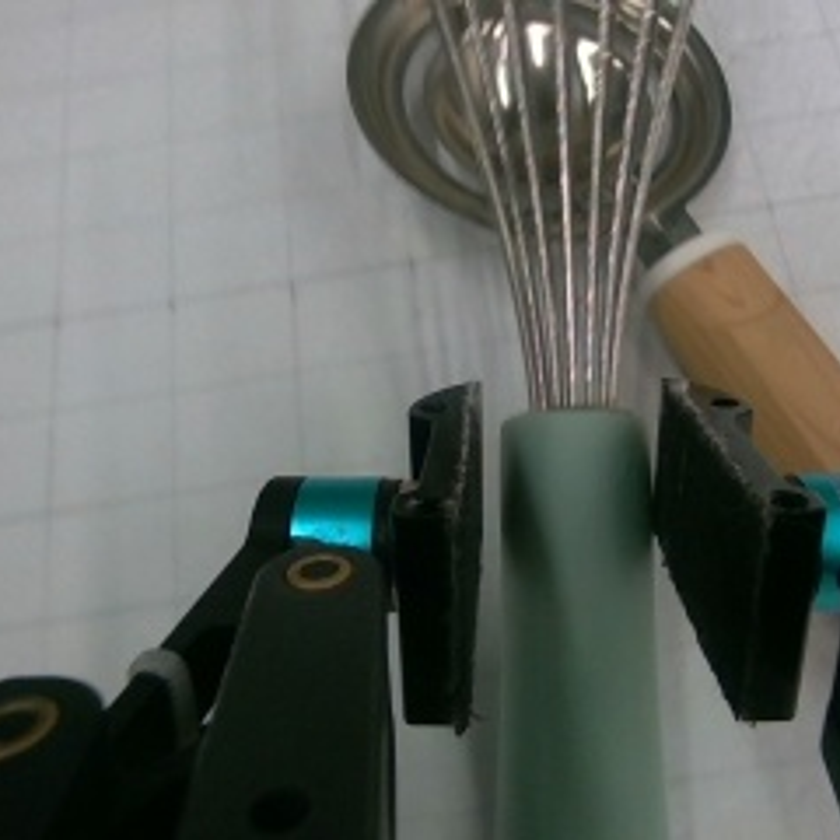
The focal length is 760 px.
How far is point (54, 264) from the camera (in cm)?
15.5
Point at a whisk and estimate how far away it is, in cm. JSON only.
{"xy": [568, 533], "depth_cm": 8.7}
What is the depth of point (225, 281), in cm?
15.1
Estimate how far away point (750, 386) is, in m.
0.118
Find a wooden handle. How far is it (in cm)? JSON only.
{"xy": [747, 348], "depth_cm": 11.9}
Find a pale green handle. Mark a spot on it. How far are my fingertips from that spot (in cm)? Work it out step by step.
Where the fingertips would meet: at (554, 462), depth ≈ 11.2 cm
Pale green handle: at (579, 708), depth ≈ 8.2 cm
Ahead = object depth − fingertip depth = 8.2 − 11.2 = -3.0 cm
Right of the fingertips ≈ 0.0 cm
Down from the fingertips ≈ 2.5 cm
Distance = √(ahead² + right² + down²) = √((-3.0)² + 0.0² + 2.5²) = 3.9 cm
